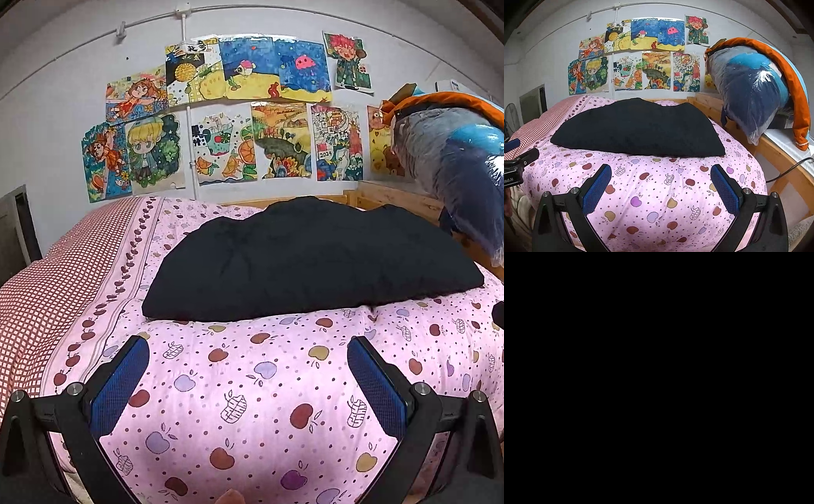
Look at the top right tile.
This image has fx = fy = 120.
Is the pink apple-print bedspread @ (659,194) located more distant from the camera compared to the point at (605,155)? no
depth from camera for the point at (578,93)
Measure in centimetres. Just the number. 97.1
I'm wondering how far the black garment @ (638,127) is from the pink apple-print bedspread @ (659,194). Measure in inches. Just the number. 6.1
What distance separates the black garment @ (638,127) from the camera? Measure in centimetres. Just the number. 27.4
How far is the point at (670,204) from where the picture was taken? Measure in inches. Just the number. 6.8
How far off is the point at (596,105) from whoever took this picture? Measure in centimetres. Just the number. 68.7
